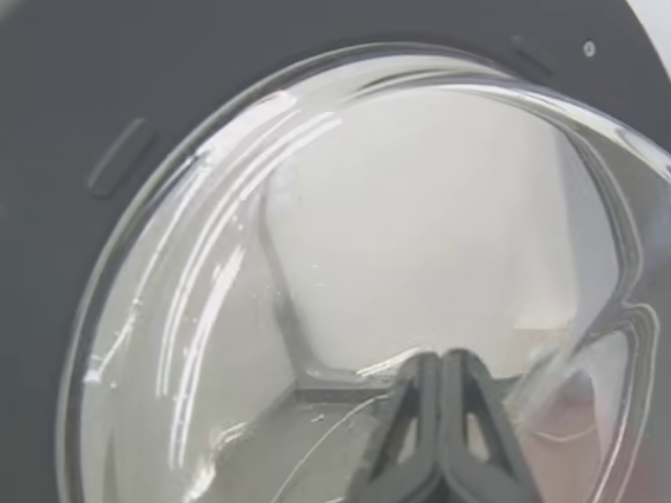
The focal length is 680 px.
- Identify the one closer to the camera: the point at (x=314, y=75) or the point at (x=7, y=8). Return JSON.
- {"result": "point at (x=7, y=8)"}
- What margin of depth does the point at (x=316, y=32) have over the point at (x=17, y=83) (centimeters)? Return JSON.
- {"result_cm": 4.4}
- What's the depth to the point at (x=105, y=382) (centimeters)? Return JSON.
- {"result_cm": 22.6}
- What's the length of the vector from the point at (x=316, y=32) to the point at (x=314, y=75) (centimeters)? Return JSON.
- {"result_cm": 1.7}
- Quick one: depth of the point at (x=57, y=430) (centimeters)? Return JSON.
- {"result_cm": 22.3}
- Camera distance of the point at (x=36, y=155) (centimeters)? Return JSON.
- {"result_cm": 21.9}
